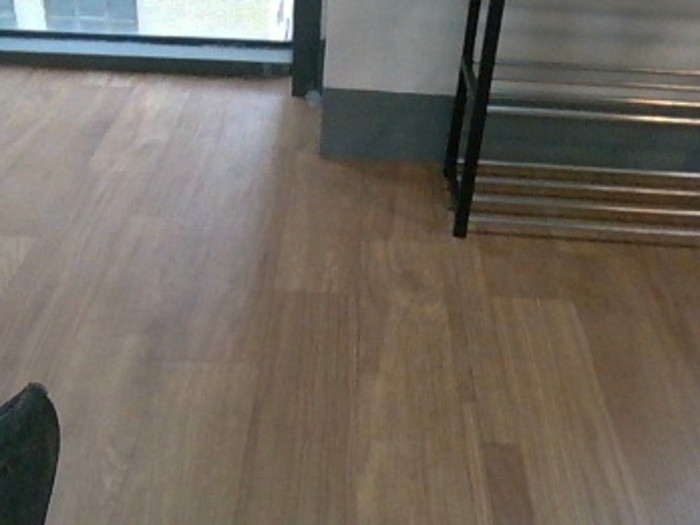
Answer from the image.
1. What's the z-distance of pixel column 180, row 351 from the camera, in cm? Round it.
roughly 86 centimeters
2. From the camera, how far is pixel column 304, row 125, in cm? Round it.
roughly 139 centimeters
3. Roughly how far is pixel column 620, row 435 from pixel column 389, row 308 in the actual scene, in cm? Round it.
roughly 29 centimeters
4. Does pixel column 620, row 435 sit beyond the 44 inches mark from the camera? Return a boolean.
false
